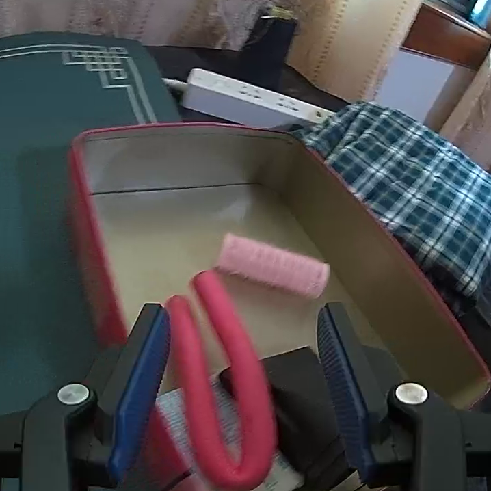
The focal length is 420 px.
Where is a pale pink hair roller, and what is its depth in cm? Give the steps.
Position in the image: (275, 267)
Edges: (220, 250), (327, 283)
Apparent size = √((327 − 220)² + (283 − 250)²) = 112 px
True size ≈ 7.2 cm
Distance = focal length × true size ÷ apparent size = 420 × 7.2 ÷ 112 = 27.0 cm
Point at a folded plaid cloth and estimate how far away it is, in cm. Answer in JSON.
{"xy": [415, 189], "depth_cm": 33.3}
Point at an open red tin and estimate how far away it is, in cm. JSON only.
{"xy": [87, 216], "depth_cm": 20.5}
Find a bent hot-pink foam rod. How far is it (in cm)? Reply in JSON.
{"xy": [256, 407], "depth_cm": 16.7}
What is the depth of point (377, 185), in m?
0.332
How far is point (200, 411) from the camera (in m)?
0.159
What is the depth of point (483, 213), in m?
0.320
